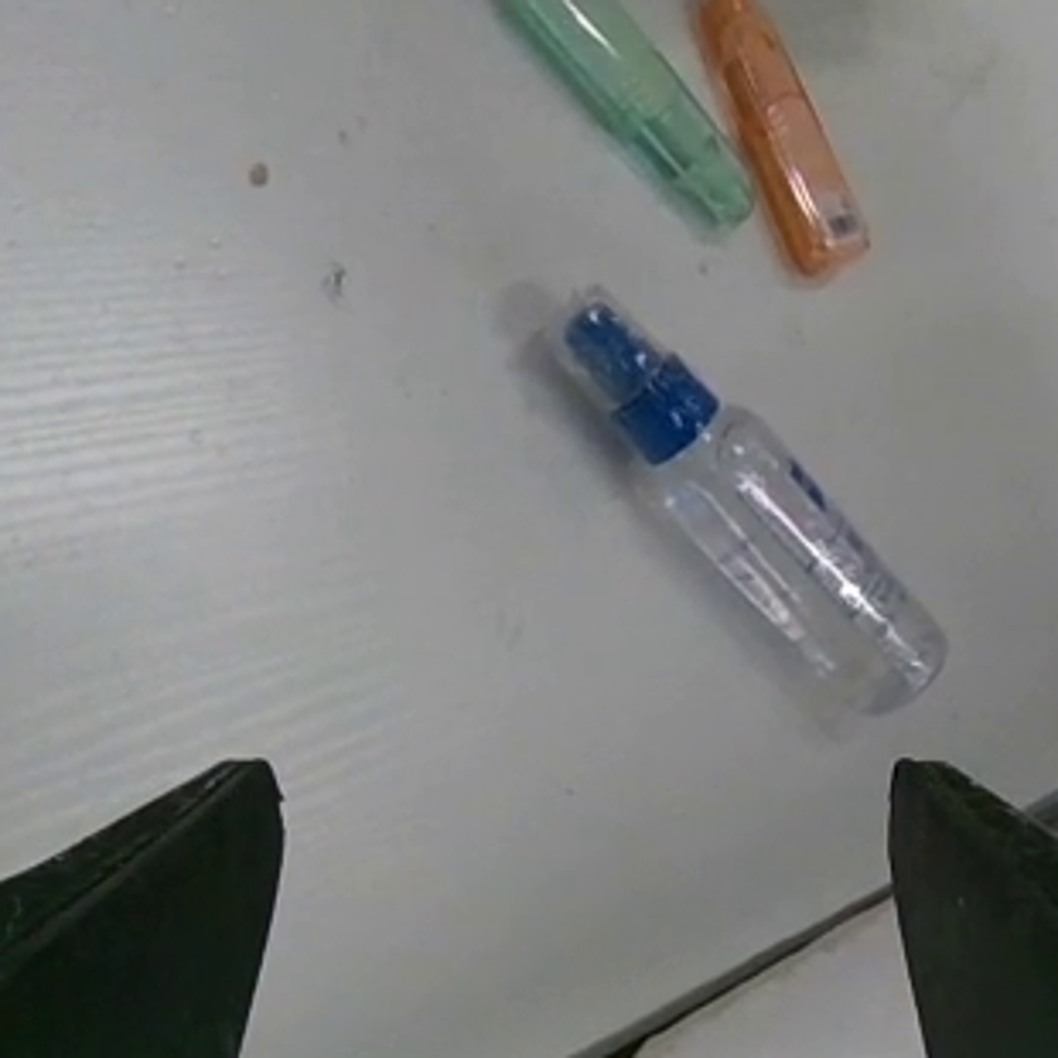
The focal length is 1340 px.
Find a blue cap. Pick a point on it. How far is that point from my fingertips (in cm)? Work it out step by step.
Where the fingertips would meet: pixel (574, 789), depth ~ 14.9 cm
Blue cap: pixel (660, 404), depth ~ 31.7 cm
Forward = object depth - fingertip depth = 31.7 - 14.9 = 16.8 cm
Right of the fingertips ~ 1.4 cm
Down from the fingertips ~ -7.3 cm
Total distance = sqrt(forward**2 + right**2 + down**2) = sqrt(16.8**2 + 1.4**2 + (-7.3)**2) = 18.4 cm
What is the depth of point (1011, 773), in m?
0.40
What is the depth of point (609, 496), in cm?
33.2
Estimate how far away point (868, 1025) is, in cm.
35.1
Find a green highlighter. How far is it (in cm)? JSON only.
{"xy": [561, 1], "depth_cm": 33.1}
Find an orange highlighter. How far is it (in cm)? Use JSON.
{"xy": [803, 182], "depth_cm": 37.2}
